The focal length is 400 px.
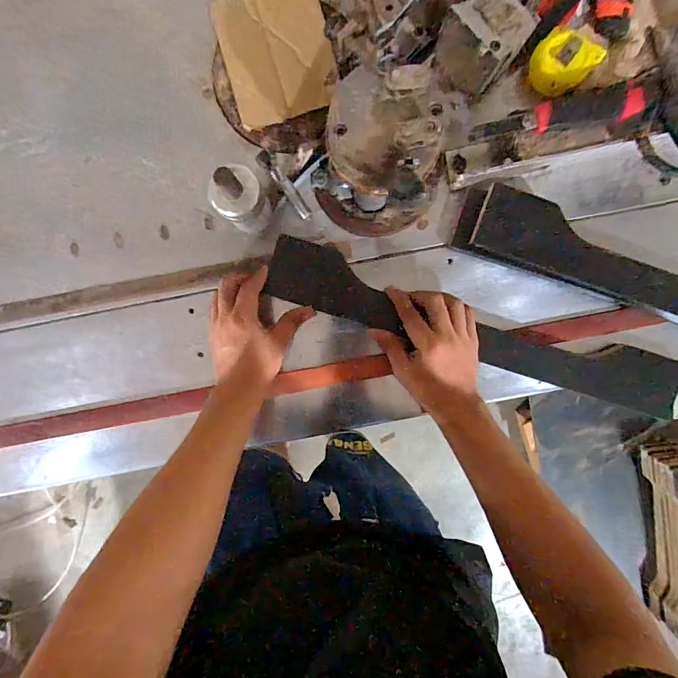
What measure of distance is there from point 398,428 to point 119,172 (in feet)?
3.45

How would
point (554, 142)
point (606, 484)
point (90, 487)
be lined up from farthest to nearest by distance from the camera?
point (90, 487), point (606, 484), point (554, 142)

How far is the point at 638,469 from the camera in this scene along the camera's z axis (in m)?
1.31

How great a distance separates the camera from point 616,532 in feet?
4.18

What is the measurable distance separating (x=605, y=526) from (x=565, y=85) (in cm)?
137.6

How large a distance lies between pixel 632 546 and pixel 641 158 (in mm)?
1362

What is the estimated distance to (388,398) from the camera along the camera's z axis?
547 millimetres

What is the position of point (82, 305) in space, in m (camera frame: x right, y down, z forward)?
(-0.343, -0.045, 0.533)

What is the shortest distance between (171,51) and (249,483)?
0.57 m

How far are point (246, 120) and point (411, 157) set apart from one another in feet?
0.83

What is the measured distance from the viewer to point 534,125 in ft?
1.51

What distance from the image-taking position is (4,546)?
1.34 metres

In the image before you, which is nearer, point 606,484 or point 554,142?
point 554,142

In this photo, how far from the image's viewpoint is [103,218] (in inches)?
21.07

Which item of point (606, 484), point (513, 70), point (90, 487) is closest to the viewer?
point (513, 70)

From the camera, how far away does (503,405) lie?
1418 mm

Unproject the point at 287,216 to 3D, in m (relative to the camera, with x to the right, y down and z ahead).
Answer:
(-0.066, -0.157, 0.512)

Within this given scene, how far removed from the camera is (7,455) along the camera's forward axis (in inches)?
22.70

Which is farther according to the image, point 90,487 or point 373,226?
point 90,487

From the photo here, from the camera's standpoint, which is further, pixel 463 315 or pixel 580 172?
pixel 580 172

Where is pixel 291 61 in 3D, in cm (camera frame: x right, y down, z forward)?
(-5.9, -35.0, 50.3)

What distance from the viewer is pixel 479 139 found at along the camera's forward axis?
19.32 inches

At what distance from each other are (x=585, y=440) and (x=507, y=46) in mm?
1200
